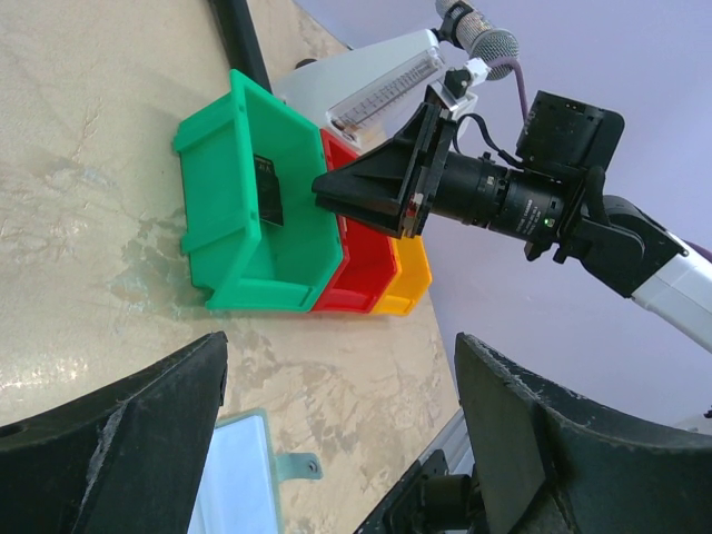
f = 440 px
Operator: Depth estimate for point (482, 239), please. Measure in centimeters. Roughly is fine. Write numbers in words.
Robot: eighty-one centimetres
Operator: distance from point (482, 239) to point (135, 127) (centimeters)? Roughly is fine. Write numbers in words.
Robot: sixty-two centimetres
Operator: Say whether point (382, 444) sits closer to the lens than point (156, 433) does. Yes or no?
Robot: no
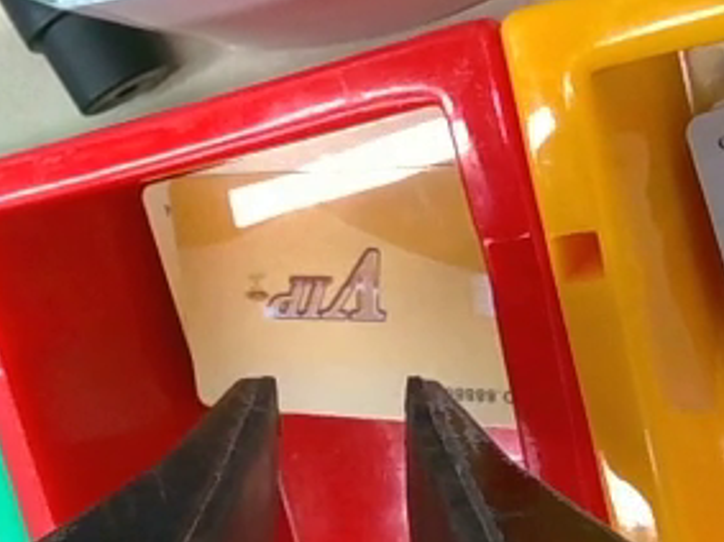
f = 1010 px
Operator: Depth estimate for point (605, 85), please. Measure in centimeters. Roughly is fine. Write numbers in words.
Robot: fourteen centimetres
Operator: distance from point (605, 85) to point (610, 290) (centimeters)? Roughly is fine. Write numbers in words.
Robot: three centimetres
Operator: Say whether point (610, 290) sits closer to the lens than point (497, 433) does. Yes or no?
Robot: yes
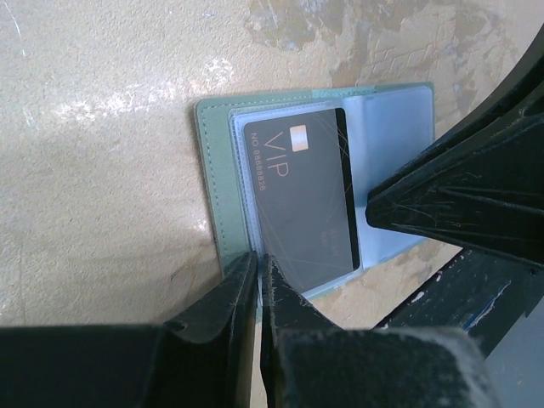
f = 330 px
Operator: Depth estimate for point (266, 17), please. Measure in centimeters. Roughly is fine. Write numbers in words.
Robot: fourteen centimetres
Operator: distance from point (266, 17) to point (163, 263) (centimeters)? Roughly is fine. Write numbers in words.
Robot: eleven centimetres
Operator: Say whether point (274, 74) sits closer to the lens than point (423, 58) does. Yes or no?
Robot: yes
